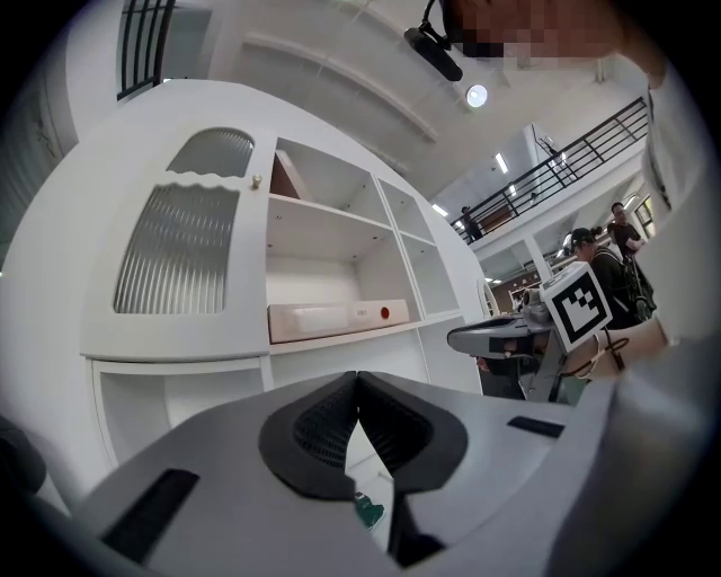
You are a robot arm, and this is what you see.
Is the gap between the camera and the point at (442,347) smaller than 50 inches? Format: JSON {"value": true}
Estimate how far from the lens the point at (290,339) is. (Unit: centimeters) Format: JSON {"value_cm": 23.5}
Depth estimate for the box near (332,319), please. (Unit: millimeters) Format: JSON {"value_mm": 285}
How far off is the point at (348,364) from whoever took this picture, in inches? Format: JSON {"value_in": 20.1}
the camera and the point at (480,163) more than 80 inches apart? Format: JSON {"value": true}
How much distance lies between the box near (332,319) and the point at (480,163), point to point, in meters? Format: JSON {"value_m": 6.021}
